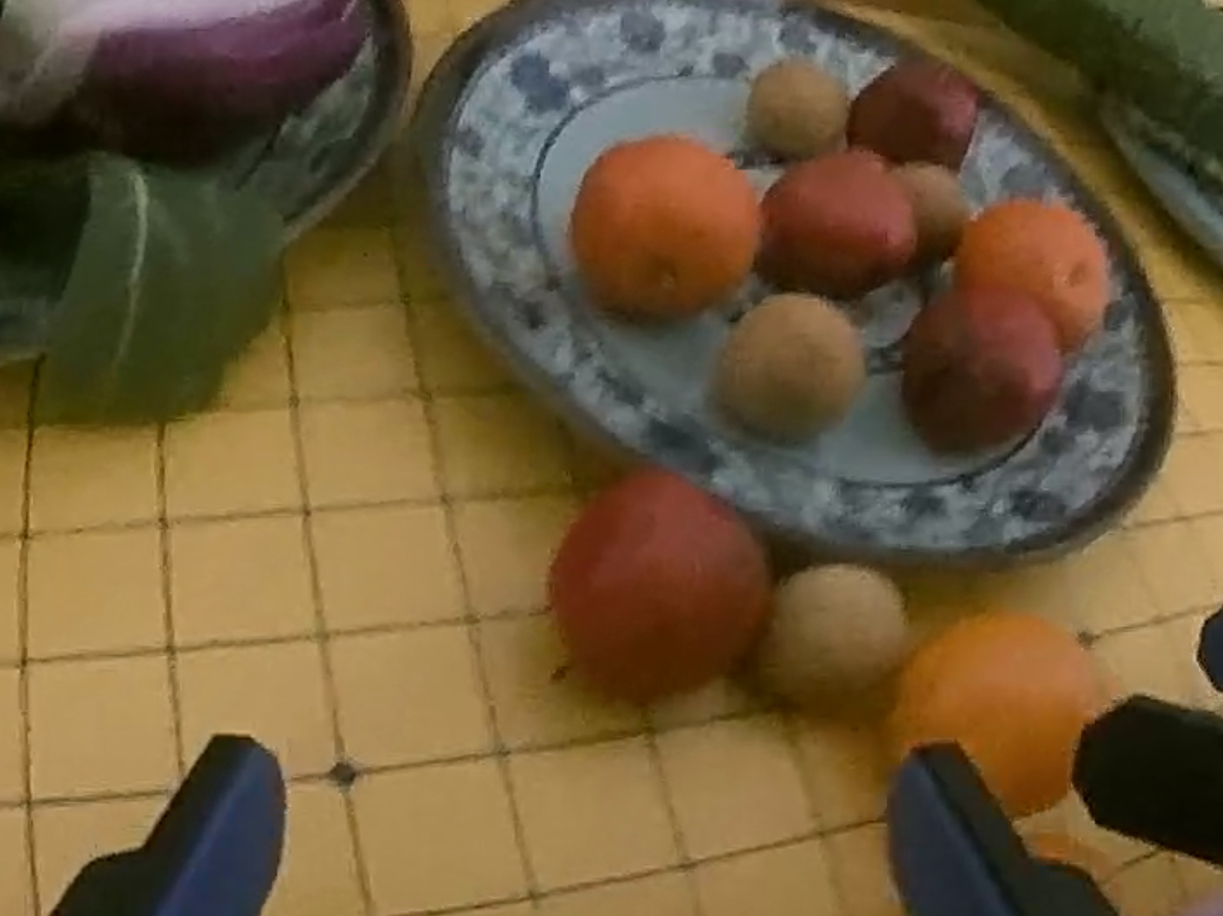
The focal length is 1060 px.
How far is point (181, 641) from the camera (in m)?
0.153
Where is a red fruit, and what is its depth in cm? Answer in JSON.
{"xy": [657, 582], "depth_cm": 14.4}
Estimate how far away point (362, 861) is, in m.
0.142
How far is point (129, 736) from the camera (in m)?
0.143
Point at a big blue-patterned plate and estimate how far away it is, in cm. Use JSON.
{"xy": [589, 66], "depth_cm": 24.3}
